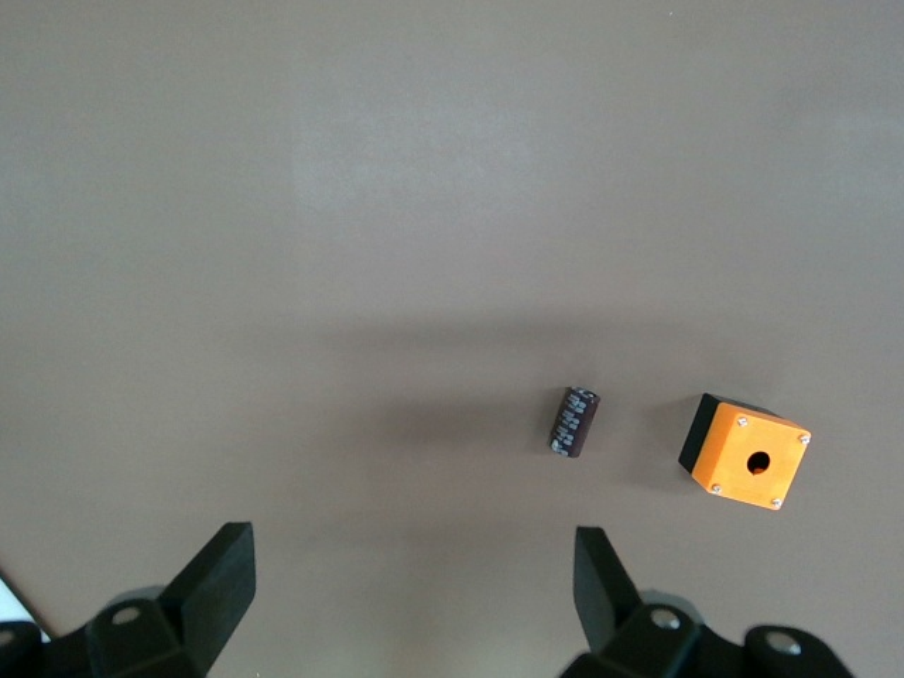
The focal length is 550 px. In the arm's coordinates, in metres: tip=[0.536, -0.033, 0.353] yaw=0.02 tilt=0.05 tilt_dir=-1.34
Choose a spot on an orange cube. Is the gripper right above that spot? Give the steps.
Orange cube: pixel (747, 452)
Spot straight below the gripper: (435, 341)
Error right in the picture ≈ 0.271 m
Error up in the picture ≈ -0.092 m
Picture right, in the arm's axes = (cos(yaw), sin(yaw)) = (cos(0.02), sin(0.02)) = (1.000, 0.020)
Picture up, in the arm's axes = (-sin(yaw), cos(yaw)) = (-0.020, 1.000)
Move = error right × picture right + error up × picture up = 0.271 × (1.000, 0.020) + (-0.092) × (-0.020, 1.000) = (0.273, -0.087) m
Goal = tip + move = (0.536, -0.033) + (0.273, -0.087) = (0.809, -0.120) m
Length of the move = √(0.273² + (-0.087)²) = 0.287 m
Lined up (within 0.02 m)? 0.287 ≥ 0.02, so no
